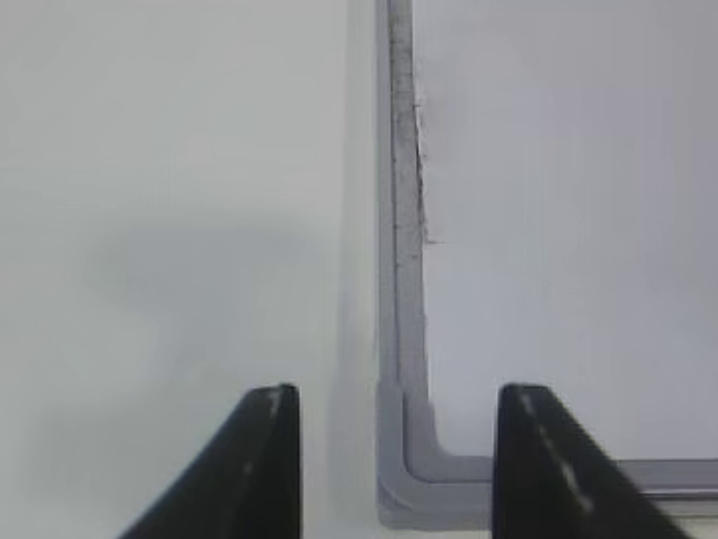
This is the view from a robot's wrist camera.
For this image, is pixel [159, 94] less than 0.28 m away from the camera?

no

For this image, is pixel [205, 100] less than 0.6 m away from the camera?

yes

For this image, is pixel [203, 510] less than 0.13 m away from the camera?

yes

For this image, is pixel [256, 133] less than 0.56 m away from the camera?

yes

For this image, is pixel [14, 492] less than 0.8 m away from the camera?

yes

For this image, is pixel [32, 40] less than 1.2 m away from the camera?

yes

